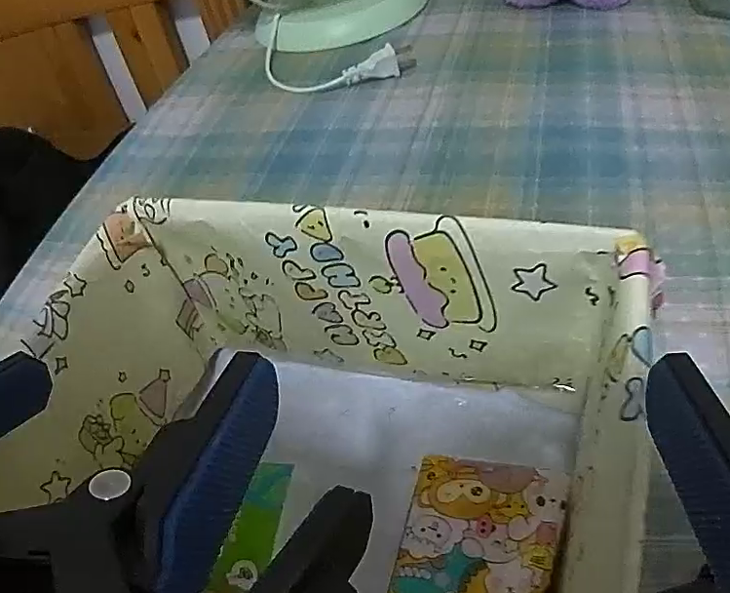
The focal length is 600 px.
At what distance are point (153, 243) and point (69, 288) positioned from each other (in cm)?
4.2

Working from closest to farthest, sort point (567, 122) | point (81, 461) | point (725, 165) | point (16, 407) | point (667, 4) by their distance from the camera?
1. point (16, 407)
2. point (81, 461)
3. point (725, 165)
4. point (567, 122)
5. point (667, 4)

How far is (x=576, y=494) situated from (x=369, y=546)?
0.258ft

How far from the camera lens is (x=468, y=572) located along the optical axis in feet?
0.558

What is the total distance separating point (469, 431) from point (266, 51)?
1.383ft

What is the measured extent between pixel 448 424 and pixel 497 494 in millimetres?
51

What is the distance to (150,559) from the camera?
0.073m

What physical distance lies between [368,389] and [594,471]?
12.5 centimetres

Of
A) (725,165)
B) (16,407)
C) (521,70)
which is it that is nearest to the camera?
(16,407)

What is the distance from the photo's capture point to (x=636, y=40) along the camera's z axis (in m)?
0.405

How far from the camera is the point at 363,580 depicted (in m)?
0.201

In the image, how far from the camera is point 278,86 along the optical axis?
464 millimetres

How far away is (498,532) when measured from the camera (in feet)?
0.582

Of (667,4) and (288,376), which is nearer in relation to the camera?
(288,376)

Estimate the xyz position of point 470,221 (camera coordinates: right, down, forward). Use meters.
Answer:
(0.031, -0.022, 0.177)

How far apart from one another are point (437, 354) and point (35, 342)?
146 mm

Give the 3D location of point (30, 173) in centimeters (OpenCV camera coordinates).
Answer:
(-49.0, -15.6, 76.1)

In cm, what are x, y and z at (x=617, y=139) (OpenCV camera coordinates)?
(15.3, -9.3, 33.3)

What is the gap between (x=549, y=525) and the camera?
174mm

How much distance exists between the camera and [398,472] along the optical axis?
0.739ft

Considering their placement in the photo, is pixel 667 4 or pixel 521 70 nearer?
pixel 521 70

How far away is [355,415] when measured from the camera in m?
0.246

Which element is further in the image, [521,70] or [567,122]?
[521,70]
